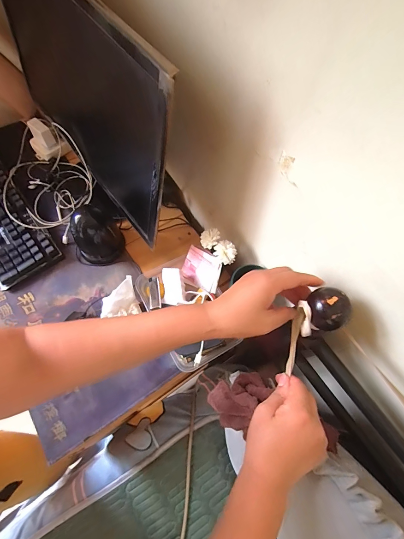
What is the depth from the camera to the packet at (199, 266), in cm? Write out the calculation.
Edge pixels: (184, 262), (220, 277)
Real size parallel to the image plane ≈ 7.7 cm
Size in pixels = √((220 − 184)² + (277 − 262)²) = 39 px
Focal length ≈ 280 px
Depth = focal length × real size ÷ size in pixels = 280 × 7.7 ÷ 39 = 55.3 cm
